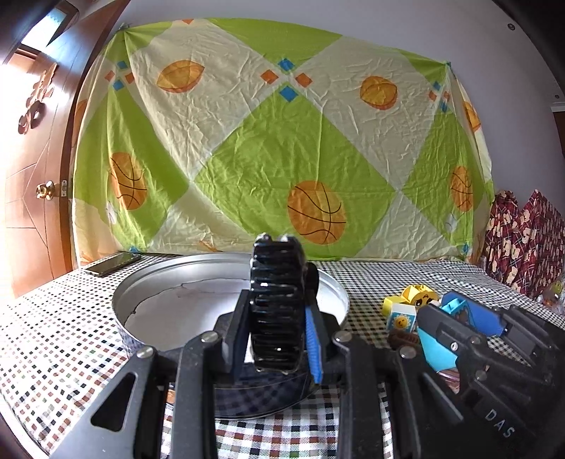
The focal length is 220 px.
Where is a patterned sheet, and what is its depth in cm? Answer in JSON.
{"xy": [283, 141], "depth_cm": 47.9}
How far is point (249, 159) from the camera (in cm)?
48.4
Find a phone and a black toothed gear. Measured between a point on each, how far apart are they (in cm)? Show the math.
Phone: at (111, 263), depth ~ 41.4 cm
Black toothed gear: at (277, 304), depth ~ 10.3 cm
Difference in the image plane ~ 40.3 cm
Depth difference = 41.4 - 10.3 = 31.1 cm
Total distance = sqrt(difference in the image plane**2 + depth difference**2) = sqrt(40.3**2 + 31.1**2) = 50.9 cm
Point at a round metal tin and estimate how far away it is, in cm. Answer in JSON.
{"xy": [120, 307], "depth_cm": 18.9}
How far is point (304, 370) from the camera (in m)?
0.135
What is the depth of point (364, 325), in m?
0.268
